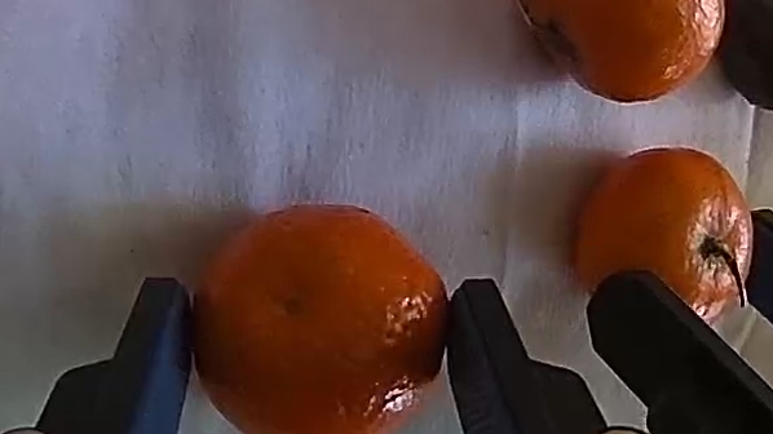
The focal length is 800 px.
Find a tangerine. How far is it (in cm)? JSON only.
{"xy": [321, 327], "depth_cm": 9.7}
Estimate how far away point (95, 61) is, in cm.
10.8
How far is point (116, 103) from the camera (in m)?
0.108
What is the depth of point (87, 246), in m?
0.106
